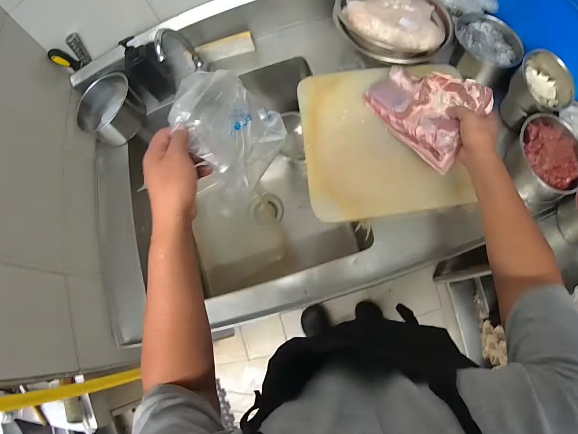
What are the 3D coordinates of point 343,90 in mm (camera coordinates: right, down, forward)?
(116, -275, 665)

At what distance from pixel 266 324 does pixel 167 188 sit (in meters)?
1.109

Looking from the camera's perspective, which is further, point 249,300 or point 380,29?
point 249,300

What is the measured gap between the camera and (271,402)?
26.9 centimetres

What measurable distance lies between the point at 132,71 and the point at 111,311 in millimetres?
588

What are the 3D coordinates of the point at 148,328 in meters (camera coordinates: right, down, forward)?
(-0.163, 0.127, 0.336)

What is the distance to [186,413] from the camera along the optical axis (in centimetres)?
27.1

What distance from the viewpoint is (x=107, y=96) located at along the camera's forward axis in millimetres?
756

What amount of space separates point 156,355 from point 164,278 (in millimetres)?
91

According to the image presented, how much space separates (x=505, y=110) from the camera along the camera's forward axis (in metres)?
0.597

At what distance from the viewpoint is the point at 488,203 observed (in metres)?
0.395

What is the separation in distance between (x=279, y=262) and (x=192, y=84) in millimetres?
645

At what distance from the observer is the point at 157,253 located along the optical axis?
0.339 metres

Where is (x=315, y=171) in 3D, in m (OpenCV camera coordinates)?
(0.052, -0.088, 0.633)

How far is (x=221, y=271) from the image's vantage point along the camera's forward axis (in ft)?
3.173

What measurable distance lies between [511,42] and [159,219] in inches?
32.81

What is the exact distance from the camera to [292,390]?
28.8cm

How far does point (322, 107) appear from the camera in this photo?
0.655 metres

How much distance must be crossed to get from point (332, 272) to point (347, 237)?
0.343 metres

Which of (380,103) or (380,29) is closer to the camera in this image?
(380,29)
